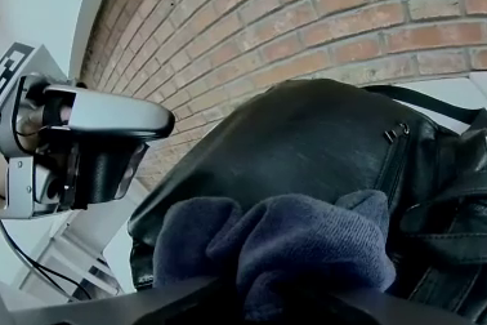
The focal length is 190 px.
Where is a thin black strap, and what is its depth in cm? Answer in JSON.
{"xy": [400, 94], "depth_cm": 32.1}
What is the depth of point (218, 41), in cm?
51.3
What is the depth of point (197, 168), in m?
0.175
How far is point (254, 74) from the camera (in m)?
0.544
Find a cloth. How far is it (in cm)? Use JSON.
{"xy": [290, 236], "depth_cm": 6.9}
